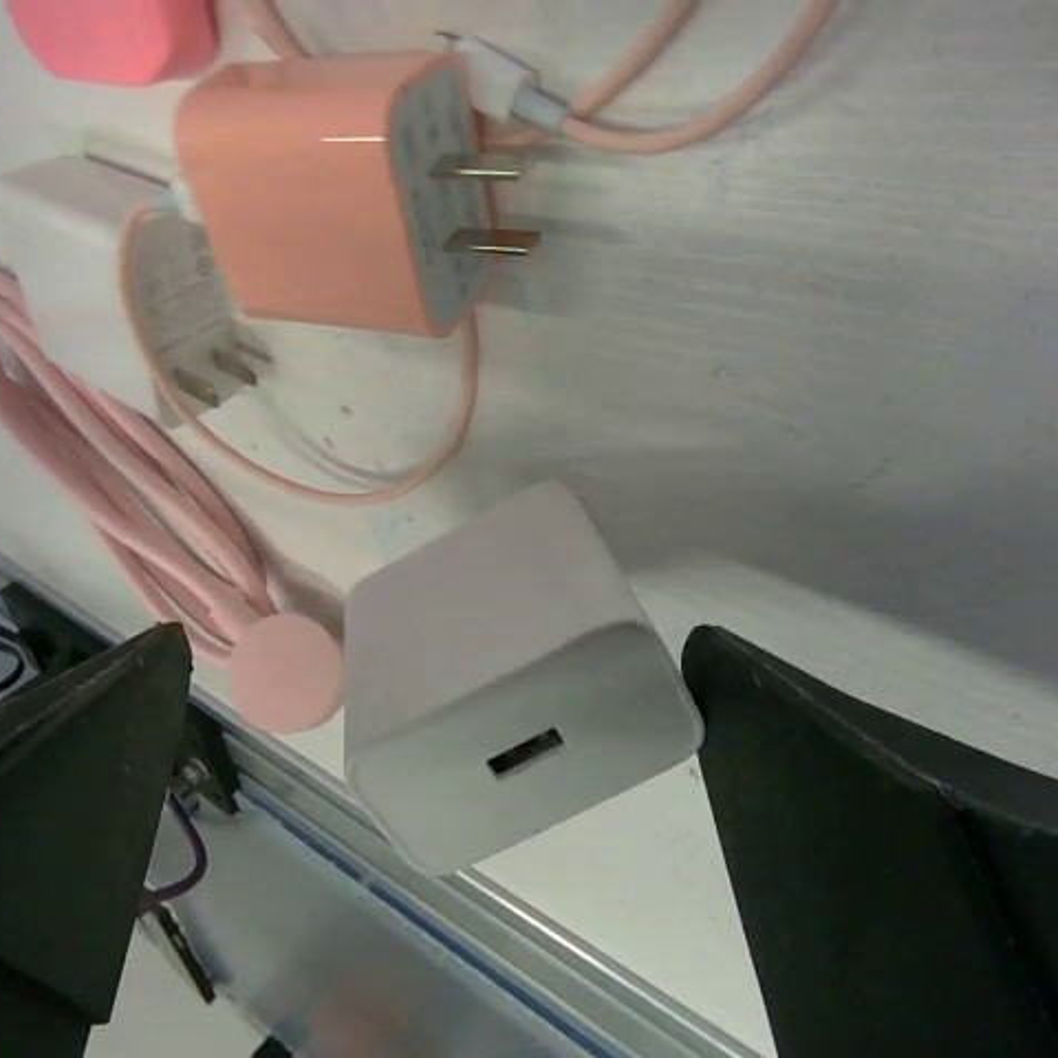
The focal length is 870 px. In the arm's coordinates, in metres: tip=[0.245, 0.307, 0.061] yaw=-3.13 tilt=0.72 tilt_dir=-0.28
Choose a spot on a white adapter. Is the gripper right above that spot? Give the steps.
White adapter: pixel (516, 695)
Spot straight below the gripper: (434, 647)
Error right in the image ≈ 0.022 m
Error up in the image ≈ 0.012 m (measured in the arm's xy plane; from this camera angle, the point appears below the landing spot)
Image right, in the arm's axes = (cos(yaw), sin(yaw)) = (cos(-3.13), sin(-3.13)) = (-1.000, -0.012)
Image up, in the arm's axes = (-sin(yaw), cos(yaw)) = (0.012, -1.000)
Move = error right × image right + error up × image up = 0.022 × (-1.000, -0.012) + 0.012 × (0.012, -1.000) = (-0.022, -0.012) m
New position = tip + move = (0.245, 0.307) + (-0.022, -0.012) = (0.223, 0.295) m
Distance to move = √((-0.022)² + (-0.012)²) = 0.025 m
Lined up (within 0.02 m)? 0.025 ≥ 0.02, so no
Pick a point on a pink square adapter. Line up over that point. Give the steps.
Pink square adapter: pixel (340, 177)
Spot straight below the gripper: (434, 647)
Error right in the image ≈ -0.031 m
Error up in the image ≈ 0.069 m
Image right, in the arm's axes = (cos(yaw), sin(yaw)) = (cos(-3.13), sin(-3.13)) = (-1.000, -0.012)
Image up, in the arm's axes = (-sin(yaw), cos(yaw)) = (0.012, -1.000)
Move = error right × image right + error up × image up = -0.031 × (-1.000, -0.012) + 0.069 × (0.012, -1.000) = (0.032, -0.069) m
New position = tip + move = (0.245, 0.307) + (0.032, -0.069) = (0.277, 0.238) m
Distance to move = √(0.032² + (-0.069)²) = 0.076 m
Lined up to begin with (within 0.02 m)? 0.076 ≥ 0.02, so no
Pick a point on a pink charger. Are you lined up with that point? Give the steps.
Pink charger: pixel (109, 42)
Spot straight below the gripper: (434, 647)
Error right in the image ≈ -0.115 m
Error up in the image ≈ 0.076 m
Image right, in the arm's axes = (cos(yaw), sin(yaw)) = (cos(-3.13), sin(-3.13)) = (-1.000, -0.012)
Image up, in the arm's axes = (-sin(yaw), cos(yaw)) = (0.012, -1.000)
Move = error right × image right + error up × image up = -0.115 × (-1.000, -0.012) + 0.076 × (0.012, -1.000) = (0.116, -0.075) m
New position = tip + move = (0.245, 0.307) + (0.116, -0.075) = (0.361, 0.232) m
Distance to move = √(0.116² + (-0.075)²) = 0.138 m
Lined up (within 0.02 m)? 0.138 ≥ 0.02, so no
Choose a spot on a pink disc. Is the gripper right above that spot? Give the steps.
Pink disc: pixel (285, 662)
Spot straight below the gripper: (434, 647)
Error right in the image ≈ -0.090 m
Error up in the image ≈ -0.092 m
Image right, in the arm's axes = (cos(yaw), sin(yaw)) = (cos(-3.13), sin(-3.13)) = (-1.000, -0.012)
Image up, in the arm's axes = (-sin(yaw), cos(yaw)) = (0.012, -1.000)
Move = error right × image right + error up × image up = -0.090 × (-1.000, -0.012) + (-0.092) × (0.012, -1.000) = (0.089, 0.093) m
New position = tip + move = (0.245, 0.307) + (0.089, 0.093) = (0.334, 0.400) m
Distance to move = √(0.089² + 0.093²) = 0.129 m
Lined up (within 0.02 m)? 0.129 ≥ 0.02, so no
